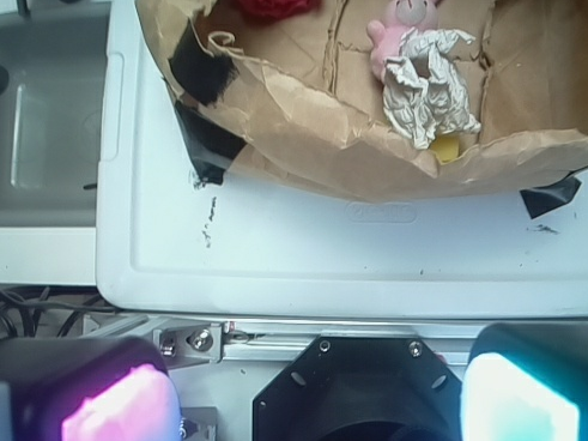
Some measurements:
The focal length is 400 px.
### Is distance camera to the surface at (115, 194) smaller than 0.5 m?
Yes.

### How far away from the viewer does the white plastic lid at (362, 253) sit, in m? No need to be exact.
Roughly 0.27 m.

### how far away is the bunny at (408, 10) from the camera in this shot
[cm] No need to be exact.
24 cm from the camera.

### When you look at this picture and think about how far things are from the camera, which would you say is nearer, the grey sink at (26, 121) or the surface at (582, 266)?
Closer: the surface at (582, 266)

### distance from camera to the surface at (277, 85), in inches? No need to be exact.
The depth is 6 in.

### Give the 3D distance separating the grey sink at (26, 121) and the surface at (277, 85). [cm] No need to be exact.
Roughly 34 cm.

